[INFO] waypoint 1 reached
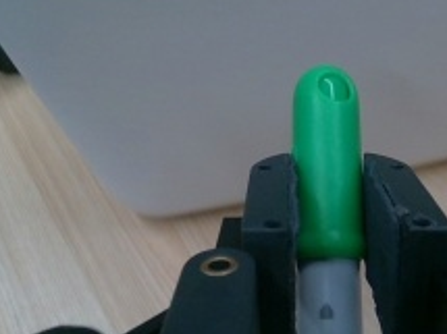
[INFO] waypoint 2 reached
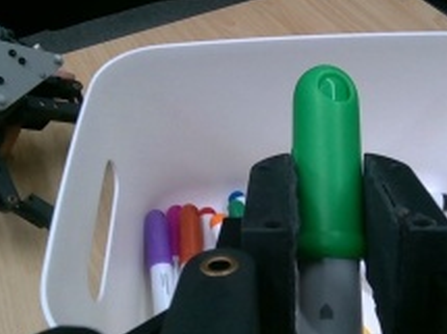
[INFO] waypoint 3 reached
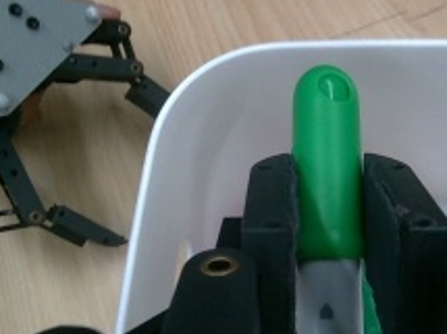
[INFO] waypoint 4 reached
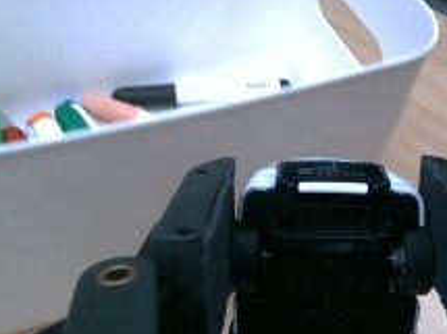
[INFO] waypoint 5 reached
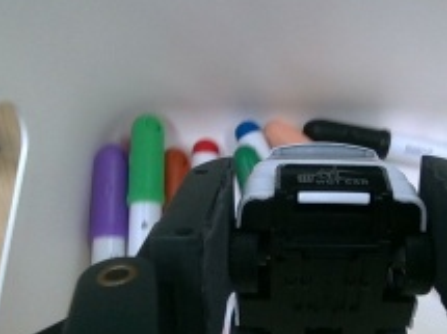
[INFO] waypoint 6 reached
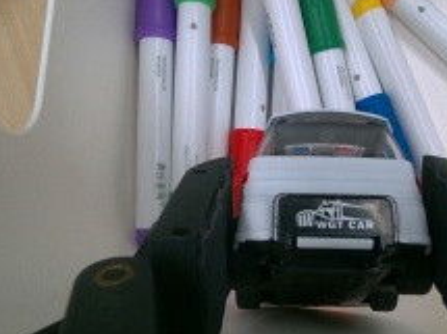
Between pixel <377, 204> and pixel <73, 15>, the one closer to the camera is pixel <377, 204>.
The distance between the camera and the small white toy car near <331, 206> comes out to 90 millimeters.
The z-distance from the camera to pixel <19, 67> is 234 millimeters.
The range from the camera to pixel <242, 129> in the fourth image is 170 millimeters.
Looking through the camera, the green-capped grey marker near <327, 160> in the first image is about 98 millimeters away.
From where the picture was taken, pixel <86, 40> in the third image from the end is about 324 millimeters away.
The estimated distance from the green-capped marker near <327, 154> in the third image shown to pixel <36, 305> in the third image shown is 218 millimeters.
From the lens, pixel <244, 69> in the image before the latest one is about 213 millimeters away.
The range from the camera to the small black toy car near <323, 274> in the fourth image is 87 millimeters.
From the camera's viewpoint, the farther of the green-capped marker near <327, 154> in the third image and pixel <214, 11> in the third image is pixel <214, 11> in the third image.
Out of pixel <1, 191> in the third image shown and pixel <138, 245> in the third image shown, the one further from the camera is pixel <1, 191> in the third image shown.
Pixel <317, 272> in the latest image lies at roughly 88 millimeters from the camera.
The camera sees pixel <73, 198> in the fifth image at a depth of 204 millimeters.
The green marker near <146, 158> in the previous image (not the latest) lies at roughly 222 millimeters from the camera.
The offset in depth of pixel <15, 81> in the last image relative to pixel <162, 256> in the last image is 161 millimeters.
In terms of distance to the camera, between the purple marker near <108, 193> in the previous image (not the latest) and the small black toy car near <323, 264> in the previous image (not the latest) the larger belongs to the purple marker.
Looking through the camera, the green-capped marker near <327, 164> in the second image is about 100 millimeters away.
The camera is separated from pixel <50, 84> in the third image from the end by 340 millimeters.
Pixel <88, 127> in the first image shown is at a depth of 176 millimeters.
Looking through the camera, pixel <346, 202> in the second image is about 95 millimeters away.
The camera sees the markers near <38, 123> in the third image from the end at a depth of 322 millimeters.
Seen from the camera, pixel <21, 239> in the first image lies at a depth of 250 millimeters.
